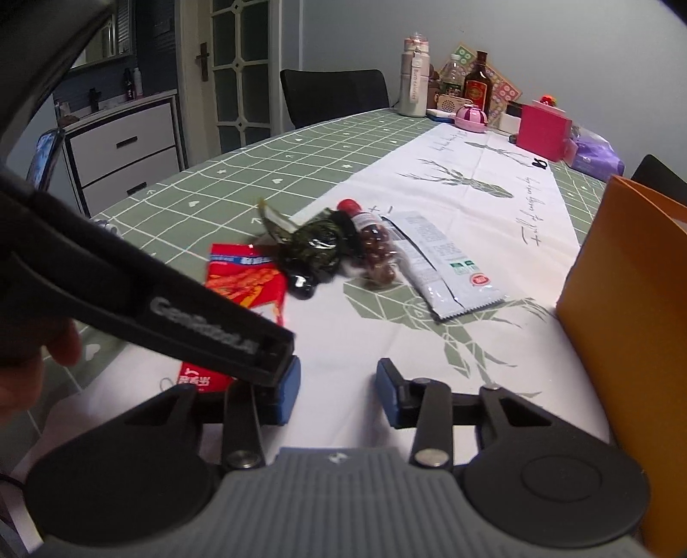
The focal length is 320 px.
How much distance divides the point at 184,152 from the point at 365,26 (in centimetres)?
134.7

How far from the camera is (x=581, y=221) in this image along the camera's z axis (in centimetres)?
34.9

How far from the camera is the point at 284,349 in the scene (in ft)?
0.31

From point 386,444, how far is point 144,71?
2485 millimetres

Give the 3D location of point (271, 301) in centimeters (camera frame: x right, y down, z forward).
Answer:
(-4.1, 0.7, 19.5)

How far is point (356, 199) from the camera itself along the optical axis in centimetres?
33.4

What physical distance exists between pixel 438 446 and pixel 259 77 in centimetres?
175.8

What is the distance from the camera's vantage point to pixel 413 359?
17.7 centimetres

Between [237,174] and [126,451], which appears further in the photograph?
[237,174]

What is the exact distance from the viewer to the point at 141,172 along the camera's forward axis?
153.8 cm

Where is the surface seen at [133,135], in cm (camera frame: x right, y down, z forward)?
(-115.5, -87.2, 138.5)

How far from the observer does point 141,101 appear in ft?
4.33

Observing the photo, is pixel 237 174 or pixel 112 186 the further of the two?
pixel 112 186

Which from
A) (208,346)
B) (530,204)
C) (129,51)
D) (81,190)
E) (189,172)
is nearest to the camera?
(208,346)

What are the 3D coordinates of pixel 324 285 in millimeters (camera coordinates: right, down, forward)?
(-10, -4, 225)

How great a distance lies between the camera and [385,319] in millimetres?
201

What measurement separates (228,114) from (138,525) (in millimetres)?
1974

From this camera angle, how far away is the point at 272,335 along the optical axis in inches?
3.53

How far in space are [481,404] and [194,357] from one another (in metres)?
0.08

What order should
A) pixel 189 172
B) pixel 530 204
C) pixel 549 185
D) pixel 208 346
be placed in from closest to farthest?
pixel 208 346 → pixel 530 204 → pixel 189 172 → pixel 549 185

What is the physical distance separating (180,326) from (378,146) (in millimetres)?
526

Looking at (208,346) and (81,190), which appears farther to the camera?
(81,190)

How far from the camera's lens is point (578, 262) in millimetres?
179
